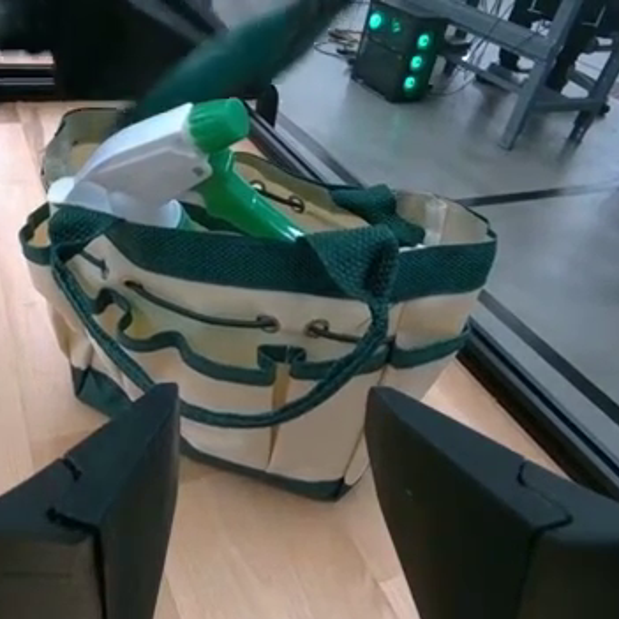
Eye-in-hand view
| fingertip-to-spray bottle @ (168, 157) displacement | left by 3.0cm, then up by 4.0cm, then forward by 8.8cm |
